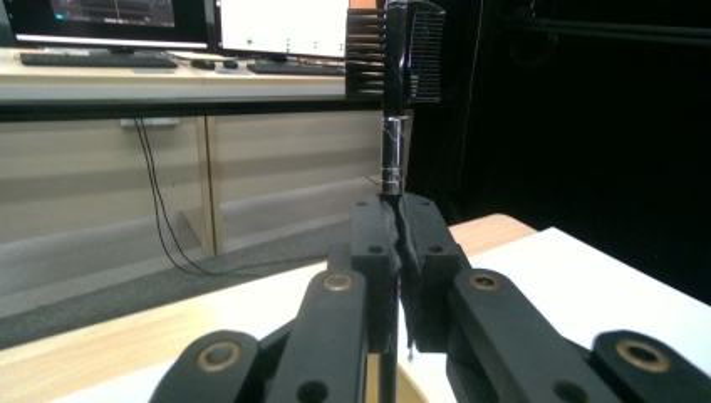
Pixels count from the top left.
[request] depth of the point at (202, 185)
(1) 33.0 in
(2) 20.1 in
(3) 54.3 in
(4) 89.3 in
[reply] 3
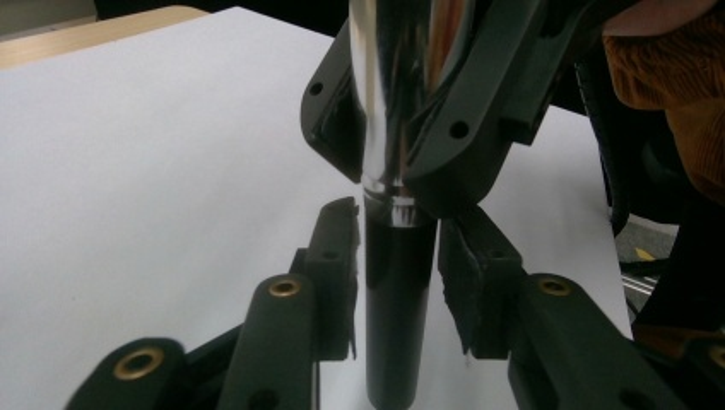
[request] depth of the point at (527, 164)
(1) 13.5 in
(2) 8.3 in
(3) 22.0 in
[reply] 1
